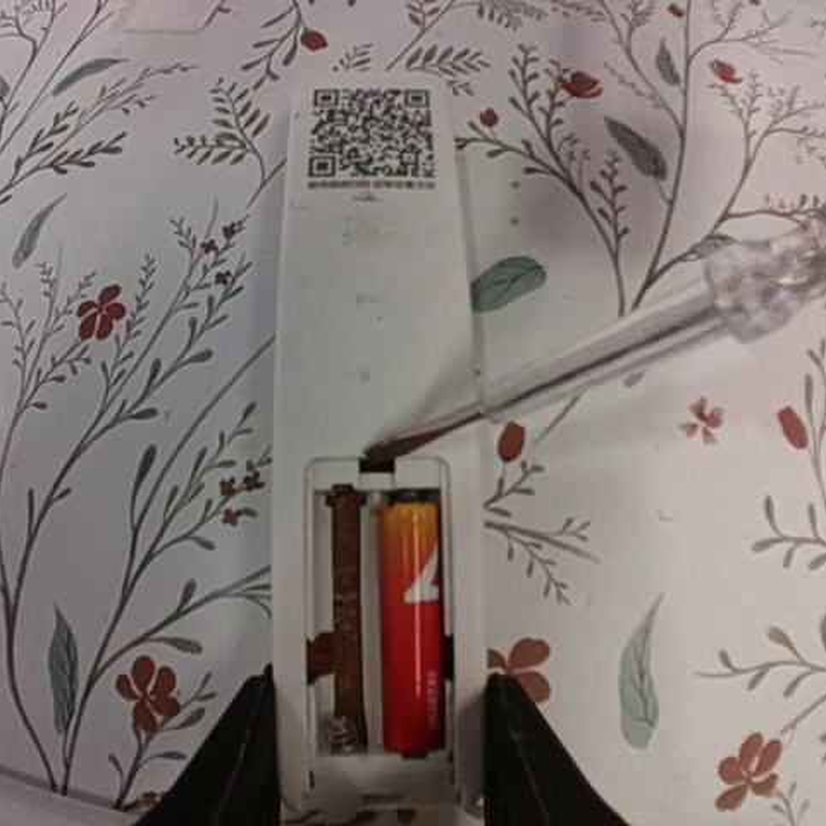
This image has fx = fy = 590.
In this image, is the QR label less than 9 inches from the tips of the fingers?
yep
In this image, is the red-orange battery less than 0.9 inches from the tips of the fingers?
yep
